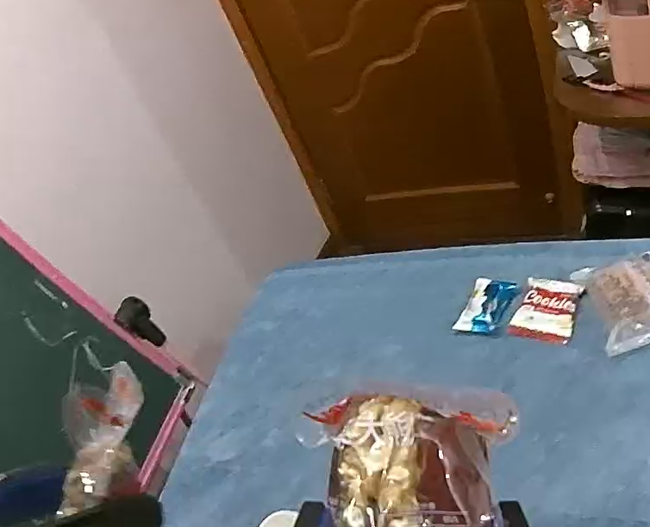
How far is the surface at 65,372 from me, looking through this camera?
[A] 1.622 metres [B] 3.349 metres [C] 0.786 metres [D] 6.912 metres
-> C
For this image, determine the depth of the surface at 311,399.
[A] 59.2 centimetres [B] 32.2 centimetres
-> A
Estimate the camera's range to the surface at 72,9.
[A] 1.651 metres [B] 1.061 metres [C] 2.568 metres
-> B
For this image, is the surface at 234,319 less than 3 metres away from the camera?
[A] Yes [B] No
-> A
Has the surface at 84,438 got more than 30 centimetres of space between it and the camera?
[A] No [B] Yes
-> A
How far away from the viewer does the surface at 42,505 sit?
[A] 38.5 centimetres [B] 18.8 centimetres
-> B
